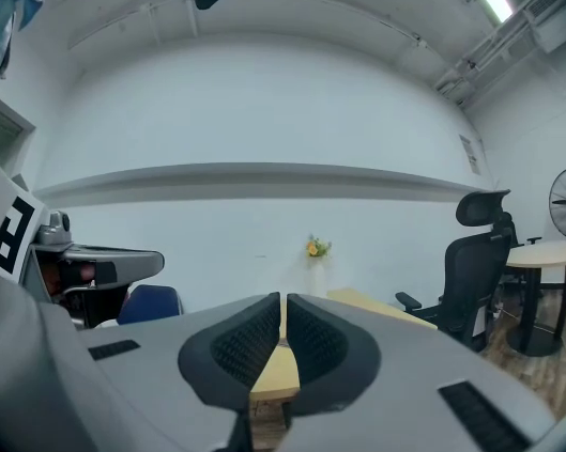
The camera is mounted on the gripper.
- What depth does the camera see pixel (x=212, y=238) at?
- Its depth is about 92.0 centimetres.
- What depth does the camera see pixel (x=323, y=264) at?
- Its depth is about 88.6 centimetres.
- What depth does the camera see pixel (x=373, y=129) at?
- Its depth is about 100.2 centimetres.
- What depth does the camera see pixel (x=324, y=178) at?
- Its depth is about 105.9 centimetres.
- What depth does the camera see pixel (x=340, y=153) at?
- Its depth is about 92.1 centimetres.
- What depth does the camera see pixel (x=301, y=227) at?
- Its depth is about 100.0 centimetres.
